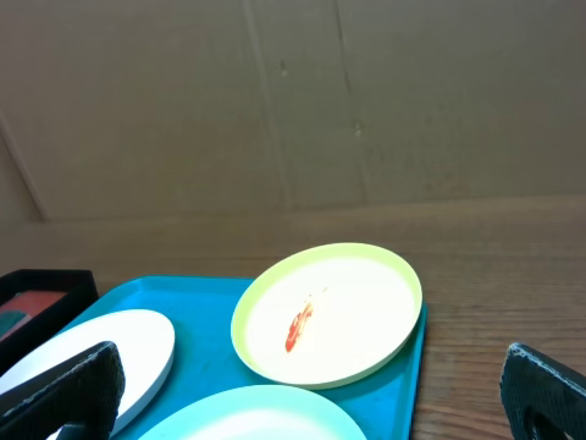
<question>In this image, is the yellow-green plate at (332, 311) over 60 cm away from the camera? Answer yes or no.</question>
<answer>no</answer>
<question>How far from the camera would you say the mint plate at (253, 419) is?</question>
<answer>about 30 cm</answer>
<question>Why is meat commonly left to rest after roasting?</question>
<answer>Resting allows the meat to retain more of its juices when it is carved.</answer>
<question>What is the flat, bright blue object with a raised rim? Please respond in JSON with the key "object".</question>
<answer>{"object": "tray"}</answer>
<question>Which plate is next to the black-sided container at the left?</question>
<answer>The white plate</answer>
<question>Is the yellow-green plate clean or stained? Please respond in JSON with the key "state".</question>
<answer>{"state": "stained"}</answer>
